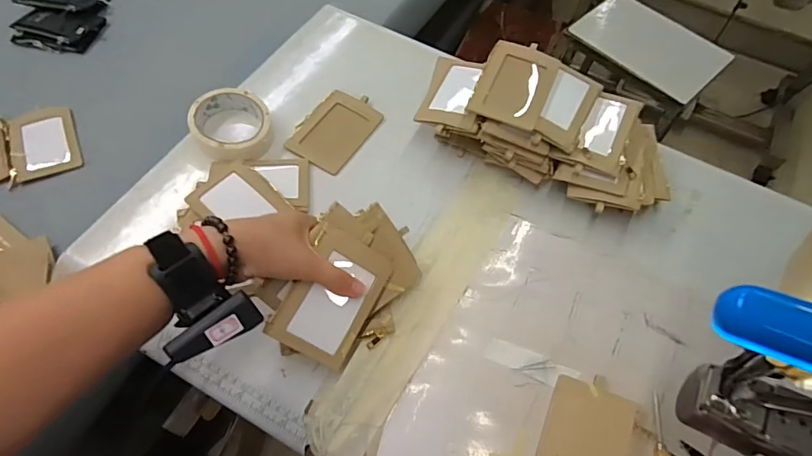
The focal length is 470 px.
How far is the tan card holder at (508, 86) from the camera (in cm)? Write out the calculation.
Opposite edges: (531, 47), (499, 123)
Real size: about 8.9 cm
Apparent size = sqrt((531 - 499)^2 + (123 - 47)^2) = 82 px
Depth = focal length * real size / apparent size = 470 * 8.9 / 82 = 51.0 cm
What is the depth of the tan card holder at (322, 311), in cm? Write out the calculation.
Opposite edges: (361, 243), (298, 354)
Real size: about 11.4 cm
Apparent size = sqrt((361 - 298)^2 + (354 - 243)^2) = 128 px
Depth = focal length * real size / apparent size = 470 * 11.4 / 128 = 41.9 cm
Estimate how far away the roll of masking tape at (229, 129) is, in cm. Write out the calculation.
Opposite edges: (187, 124), (271, 124)
Real size: about 9.9 cm
Apparent size = 271 - 187 = 84 px
Depth = focal length * real size / apparent size = 470 * 9.9 / 84 = 55.4 cm
